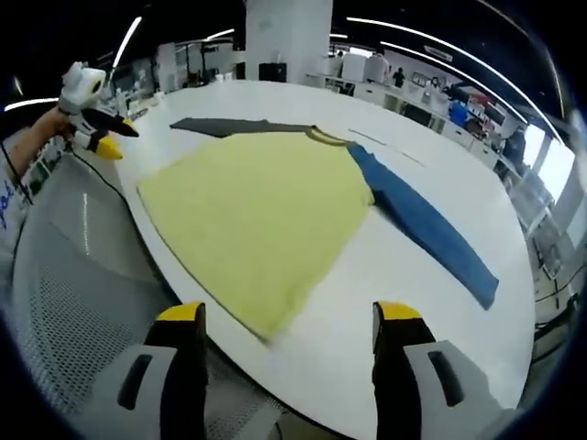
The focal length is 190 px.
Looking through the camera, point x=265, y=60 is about 227.9 centimetres away.
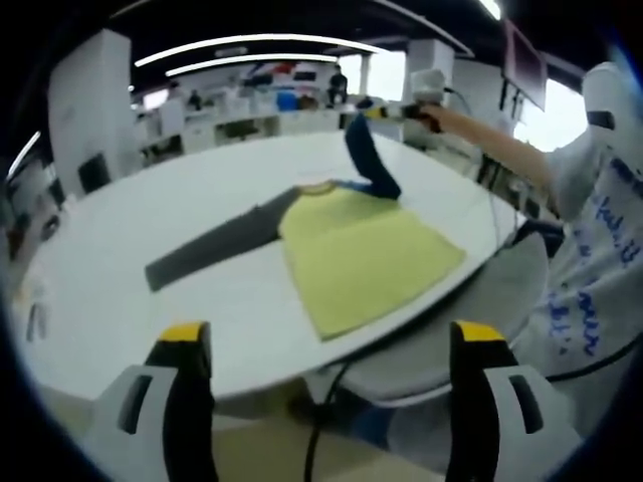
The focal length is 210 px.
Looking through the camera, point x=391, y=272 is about 38.1 centimetres away.
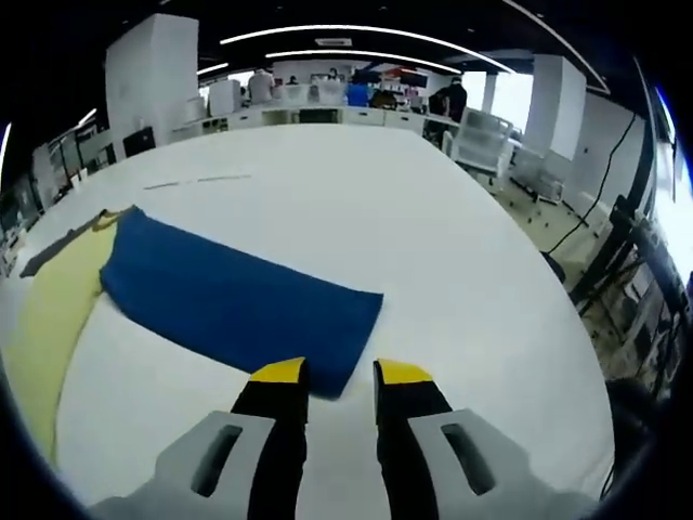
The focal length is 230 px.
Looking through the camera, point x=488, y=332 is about 14.5 centimetres away.
